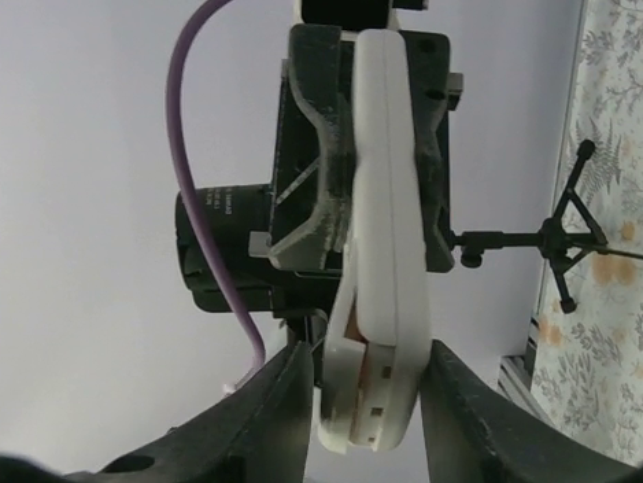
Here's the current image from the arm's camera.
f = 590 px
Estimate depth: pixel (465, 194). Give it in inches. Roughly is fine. Roughly 32 inches
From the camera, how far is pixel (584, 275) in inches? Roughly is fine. Roughly 25 inches
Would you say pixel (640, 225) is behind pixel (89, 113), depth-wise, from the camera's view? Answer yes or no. No
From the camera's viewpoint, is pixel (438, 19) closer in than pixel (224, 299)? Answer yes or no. No
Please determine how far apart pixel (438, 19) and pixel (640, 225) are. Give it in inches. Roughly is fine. Roughly 14 inches
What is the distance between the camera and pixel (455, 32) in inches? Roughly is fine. Roughly 29 inches
